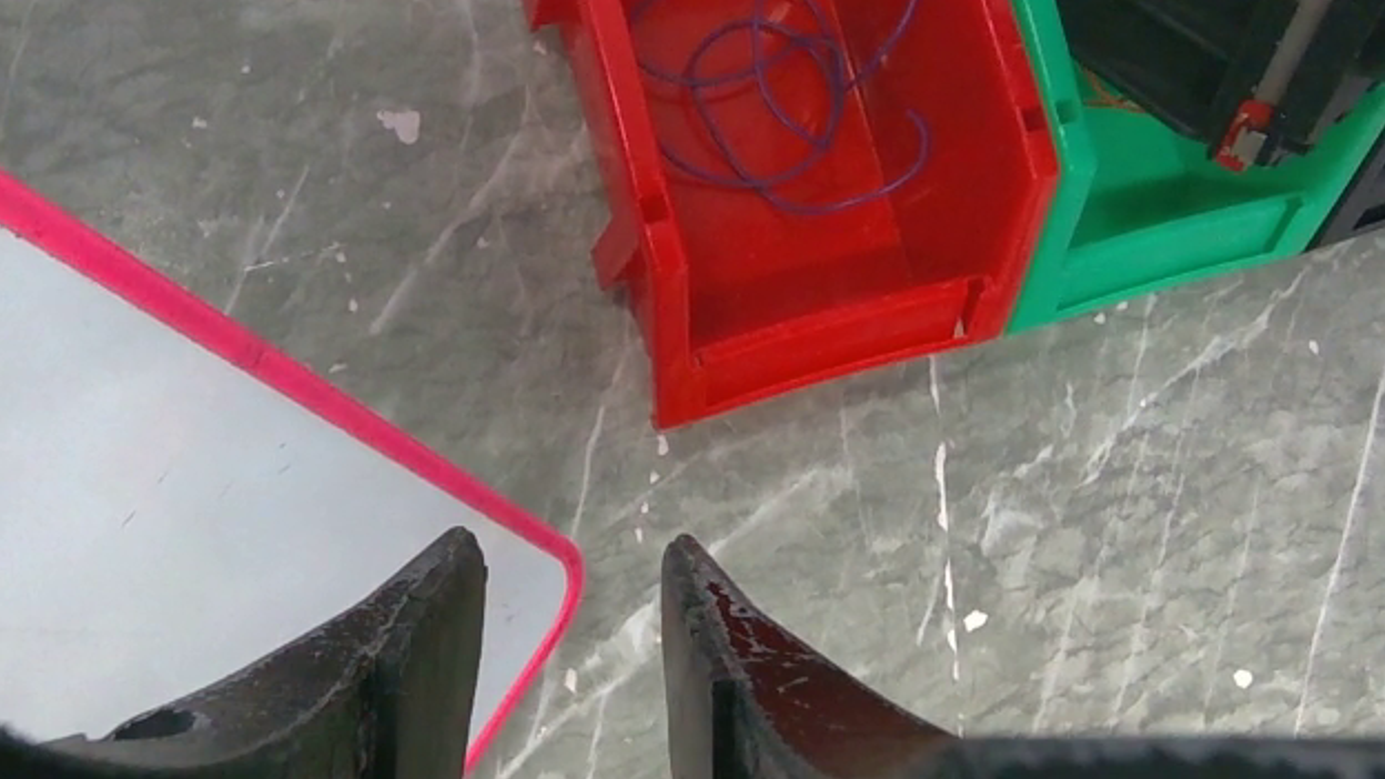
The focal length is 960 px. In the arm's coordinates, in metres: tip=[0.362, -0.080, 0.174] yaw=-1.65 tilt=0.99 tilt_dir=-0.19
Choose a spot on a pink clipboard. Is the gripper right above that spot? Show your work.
Pink clipboard: at (34, 496)
Where the gripper would land: (522, 537)
Error right in the picture ≈ -0.080 m
Error up in the picture ≈ 0.007 m
Picture right, in the arm's axes = (cos(yaw), sin(yaw)) = (cos(-1.65), sin(-1.65)) = (-0.079, -0.997)
Picture up, in the arm's axes = (-sin(yaw), cos(yaw)) = (0.997, -0.079)
Move = error right * picture right + error up * picture up = -0.080 * (-0.079, -0.997) + 0.007 * (0.997, -0.079) = (0.013, 0.079) m
Target = tip + move = (0.362, -0.080) + (0.013, 0.079) = (0.375, -0.001) m
Distance to move = sqrt(0.013^2 + 0.079^2) = 0.080 m
Lined up (within 0.02 m)? 0.080 >= 0.02, so no
